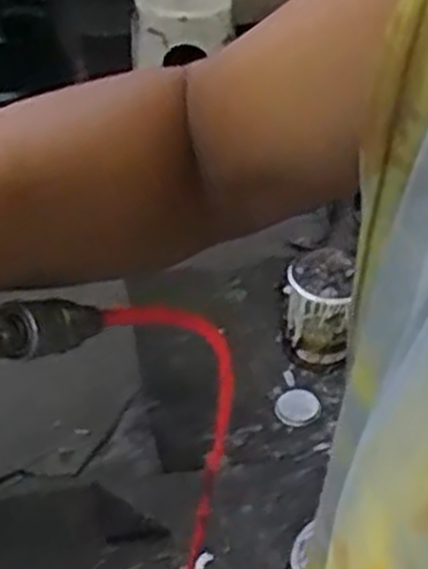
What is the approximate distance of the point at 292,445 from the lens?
70.35 inches

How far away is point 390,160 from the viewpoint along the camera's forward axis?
31.4 cm

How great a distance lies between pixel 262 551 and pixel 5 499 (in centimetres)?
48.9

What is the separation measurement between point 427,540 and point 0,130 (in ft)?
0.72

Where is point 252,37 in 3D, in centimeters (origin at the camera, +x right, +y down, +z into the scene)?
(1.6, -9.7, 36.2)

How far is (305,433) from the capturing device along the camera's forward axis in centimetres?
180.3

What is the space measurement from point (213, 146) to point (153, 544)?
1.37 m

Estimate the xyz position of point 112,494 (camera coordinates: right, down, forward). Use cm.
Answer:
(-19.8, 40.9, 166.4)

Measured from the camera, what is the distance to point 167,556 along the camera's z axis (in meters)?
1.60

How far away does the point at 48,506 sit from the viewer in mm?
1628

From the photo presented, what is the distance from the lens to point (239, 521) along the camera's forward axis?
1609 mm

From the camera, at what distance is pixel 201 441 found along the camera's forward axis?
5.953 ft

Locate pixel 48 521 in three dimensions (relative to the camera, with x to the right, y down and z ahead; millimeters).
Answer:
(-309, 444, 1608)

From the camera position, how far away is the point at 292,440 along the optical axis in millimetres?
1795

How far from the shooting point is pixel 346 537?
27.6 centimetres

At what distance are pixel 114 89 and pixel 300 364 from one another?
1625mm
